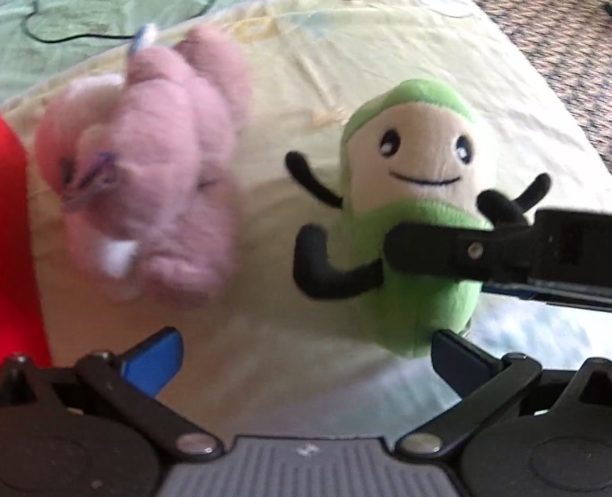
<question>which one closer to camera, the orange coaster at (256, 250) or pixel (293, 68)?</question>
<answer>Not in the image</answer>
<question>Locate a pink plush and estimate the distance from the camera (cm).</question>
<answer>(149, 164), 11.0 cm</answer>
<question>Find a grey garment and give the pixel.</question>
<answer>Grey garment not visible</answer>
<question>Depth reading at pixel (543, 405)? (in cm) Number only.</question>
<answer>8.1</answer>
